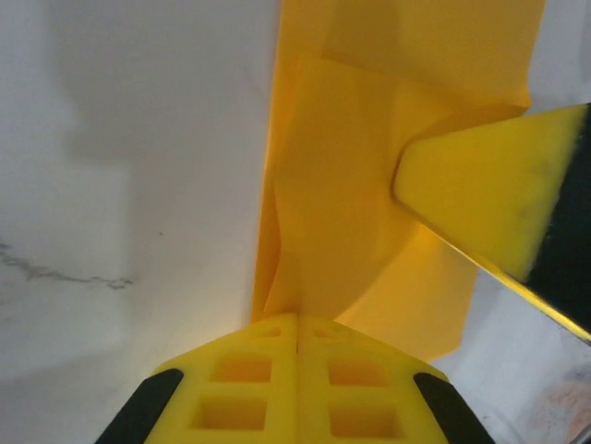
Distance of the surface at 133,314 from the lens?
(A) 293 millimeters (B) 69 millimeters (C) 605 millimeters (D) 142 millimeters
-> (B)
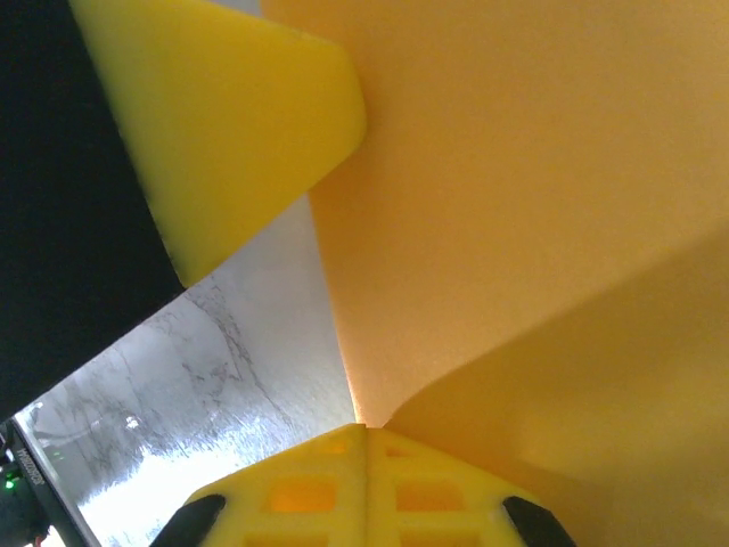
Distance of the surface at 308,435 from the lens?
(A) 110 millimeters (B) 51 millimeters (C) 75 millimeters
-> (A)
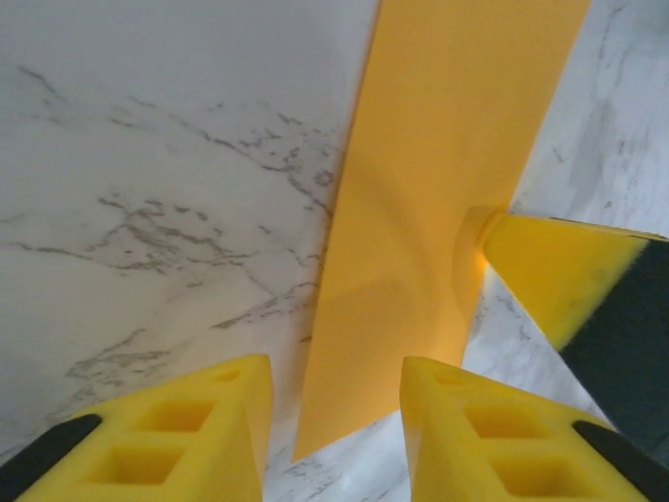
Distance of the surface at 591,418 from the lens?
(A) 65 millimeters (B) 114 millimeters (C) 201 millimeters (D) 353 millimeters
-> (A)
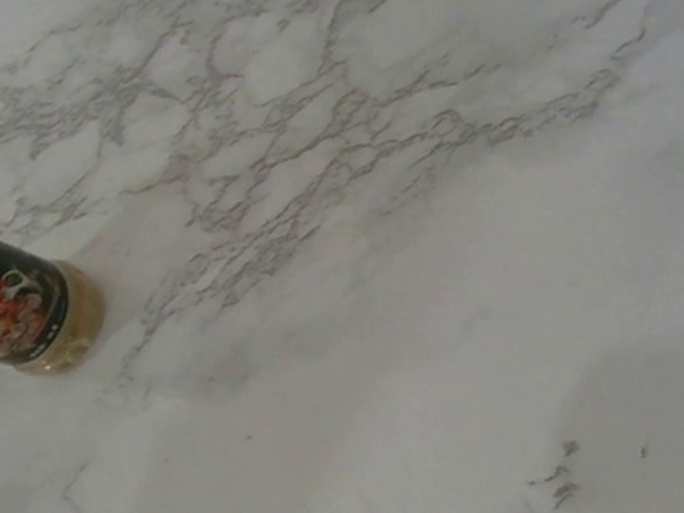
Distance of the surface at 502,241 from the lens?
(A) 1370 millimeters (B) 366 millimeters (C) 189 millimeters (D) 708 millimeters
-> (C)
